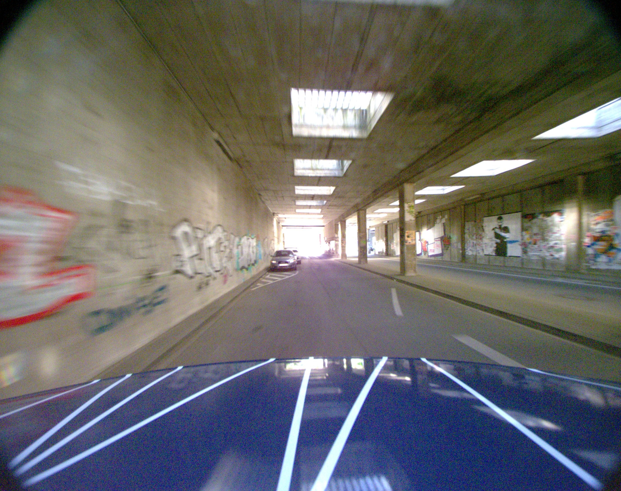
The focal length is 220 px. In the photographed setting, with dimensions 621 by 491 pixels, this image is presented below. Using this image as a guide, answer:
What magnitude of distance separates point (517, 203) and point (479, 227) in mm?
3021

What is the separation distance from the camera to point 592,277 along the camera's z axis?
30.7 feet

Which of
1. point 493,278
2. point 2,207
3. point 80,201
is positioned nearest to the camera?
point 2,207

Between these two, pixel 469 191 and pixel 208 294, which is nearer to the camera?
pixel 208 294

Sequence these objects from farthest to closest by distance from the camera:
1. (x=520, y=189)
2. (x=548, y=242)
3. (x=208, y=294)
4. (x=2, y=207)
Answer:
(x=520, y=189) > (x=548, y=242) > (x=208, y=294) > (x=2, y=207)

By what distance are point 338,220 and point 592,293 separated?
765 inches

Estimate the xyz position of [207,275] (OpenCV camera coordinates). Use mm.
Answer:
(-2797, 746, 5850)

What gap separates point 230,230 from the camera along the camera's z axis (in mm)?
7866

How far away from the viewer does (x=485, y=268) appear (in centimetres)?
1383

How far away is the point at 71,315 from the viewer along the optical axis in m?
2.36

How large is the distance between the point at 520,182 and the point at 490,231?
385 centimetres

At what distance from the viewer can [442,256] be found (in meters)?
19.9

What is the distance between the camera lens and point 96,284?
8.77 ft

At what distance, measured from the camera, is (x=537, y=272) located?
444 inches

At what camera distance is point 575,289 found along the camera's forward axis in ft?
24.8

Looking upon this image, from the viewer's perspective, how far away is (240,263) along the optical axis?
29.8 feet

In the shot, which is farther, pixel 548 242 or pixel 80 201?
pixel 548 242

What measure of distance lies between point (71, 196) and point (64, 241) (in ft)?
1.64

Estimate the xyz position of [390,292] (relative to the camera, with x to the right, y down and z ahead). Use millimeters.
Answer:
(2723, 1544, 7517)

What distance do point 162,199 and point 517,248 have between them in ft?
57.7

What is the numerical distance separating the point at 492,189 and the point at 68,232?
721 inches

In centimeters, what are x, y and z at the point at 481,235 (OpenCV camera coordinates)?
(1216, -91, 1563)

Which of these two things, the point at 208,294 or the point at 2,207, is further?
the point at 208,294
